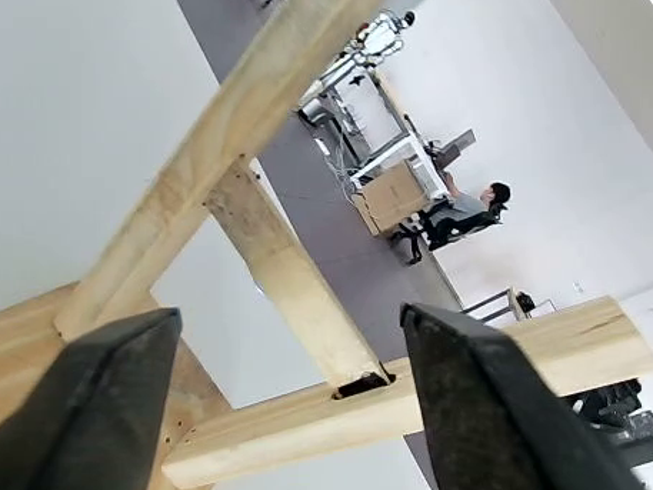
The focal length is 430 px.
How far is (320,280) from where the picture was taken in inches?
6.52

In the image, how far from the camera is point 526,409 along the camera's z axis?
0.06 metres

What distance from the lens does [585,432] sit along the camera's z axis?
59mm

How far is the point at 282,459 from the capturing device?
18.5 centimetres

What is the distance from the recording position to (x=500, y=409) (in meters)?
0.06

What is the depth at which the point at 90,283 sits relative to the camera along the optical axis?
0.18 meters

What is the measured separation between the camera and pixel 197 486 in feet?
0.68

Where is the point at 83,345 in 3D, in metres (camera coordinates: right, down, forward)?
(-0.042, 0.017, 0.071)

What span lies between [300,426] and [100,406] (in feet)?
0.42

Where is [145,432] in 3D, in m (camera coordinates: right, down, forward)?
(-0.035, 0.036, 0.079)

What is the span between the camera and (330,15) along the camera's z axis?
0.447 ft

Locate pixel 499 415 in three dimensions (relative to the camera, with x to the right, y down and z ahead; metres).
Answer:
(0.024, 0.024, 0.062)

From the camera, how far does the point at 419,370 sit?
95 millimetres
